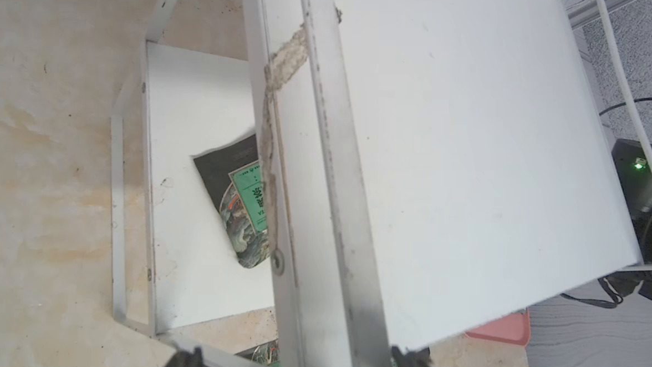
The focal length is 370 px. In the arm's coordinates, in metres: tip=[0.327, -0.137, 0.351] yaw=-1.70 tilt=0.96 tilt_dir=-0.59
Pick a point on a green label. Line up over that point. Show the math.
Green label: pixel (248, 175)
Where the gripper would land: (97, 315)
Gap right in the image ≈ 0.069 m
Gap up in the image ≈ 0.098 m
Image right, in the arm's axes = (cos(yaw), sin(yaw)) = (cos(-1.70), sin(-1.70)) = (-0.129, -0.992)
Image up, in the arm's axes = (-sin(yaw), cos(yaw)) = (0.992, -0.129)
Move = gap right · image right + gap up · image up = 0.069 · (-0.129, -0.992) + 0.098 · (0.992, -0.129) = (0.088, -0.081) m
Target = tip + move = (0.327, -0.137) + (0.088, -0.081) = (0.415, -0.218) m
Distance to move = √(0.088² + (-0.081)²) = 0.120 m
Lined up before the move (within 0.02 m)? 0.120 ≥ 0.02, so no
